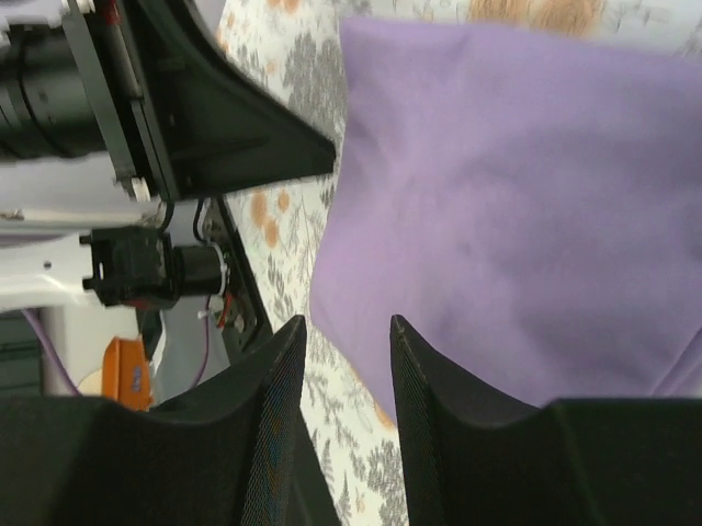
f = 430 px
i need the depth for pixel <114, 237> 42.9 cm or so.
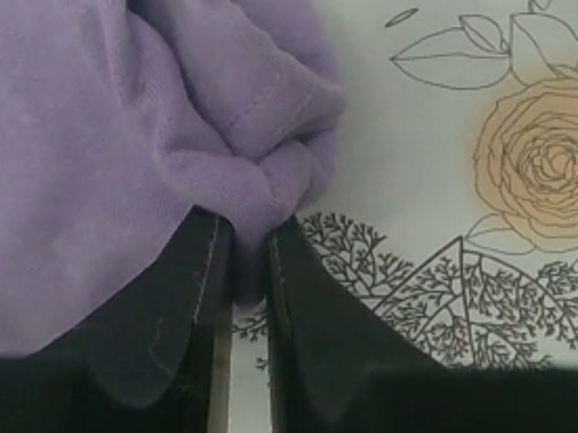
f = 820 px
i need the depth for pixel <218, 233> 13.2 cm or so.
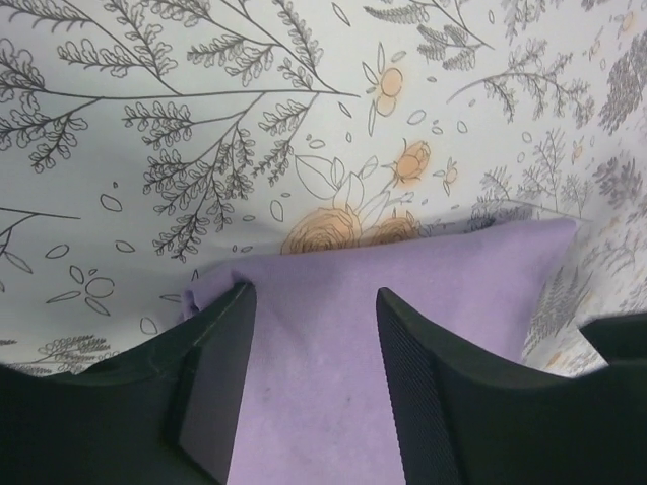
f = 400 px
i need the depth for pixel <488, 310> 23.2 cm or so.
